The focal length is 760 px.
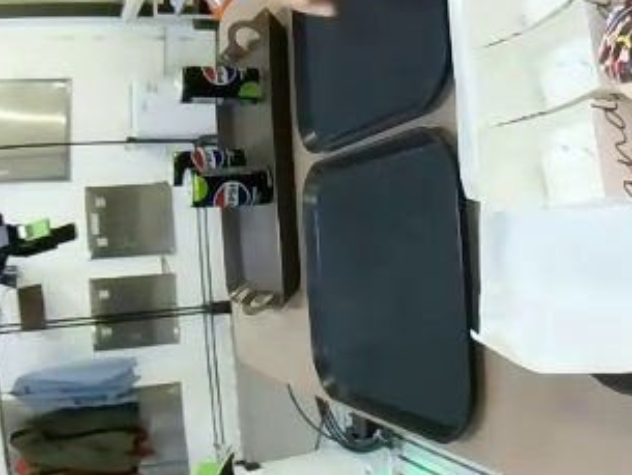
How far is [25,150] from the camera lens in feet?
11.144

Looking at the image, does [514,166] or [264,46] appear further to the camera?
[264,46]

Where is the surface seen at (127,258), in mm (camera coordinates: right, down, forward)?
(-906, 94, 3552)

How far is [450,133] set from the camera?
0.572m

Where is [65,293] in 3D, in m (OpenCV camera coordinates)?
(-1.200, 0.256, 3.474)

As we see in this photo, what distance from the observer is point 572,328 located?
1.346 feet

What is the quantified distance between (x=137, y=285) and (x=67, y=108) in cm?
90.3

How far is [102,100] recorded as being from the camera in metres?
3.486

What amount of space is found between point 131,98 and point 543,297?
3.305 metres

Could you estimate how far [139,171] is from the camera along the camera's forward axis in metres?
3.555

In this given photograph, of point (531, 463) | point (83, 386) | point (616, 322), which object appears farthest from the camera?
point (83, 386)

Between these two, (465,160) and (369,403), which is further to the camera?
(369,403)

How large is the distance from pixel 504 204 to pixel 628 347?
0.372ft

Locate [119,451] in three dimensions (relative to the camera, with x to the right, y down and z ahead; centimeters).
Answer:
(-99.0, 103.6, 355.9)

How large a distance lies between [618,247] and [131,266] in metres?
3.344

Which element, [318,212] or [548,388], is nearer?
[548,388]

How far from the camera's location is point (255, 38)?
3.030 ft

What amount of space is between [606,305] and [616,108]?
117mm

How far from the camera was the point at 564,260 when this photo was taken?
0.418 metres

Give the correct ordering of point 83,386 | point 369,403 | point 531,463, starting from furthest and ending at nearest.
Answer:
1. point 83,386
2. point 369,403
3. point 531,463

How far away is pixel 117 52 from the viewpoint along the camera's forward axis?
137.37 inches

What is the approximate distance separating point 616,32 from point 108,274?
343.1cm

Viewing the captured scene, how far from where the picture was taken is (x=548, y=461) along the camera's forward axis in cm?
48.8
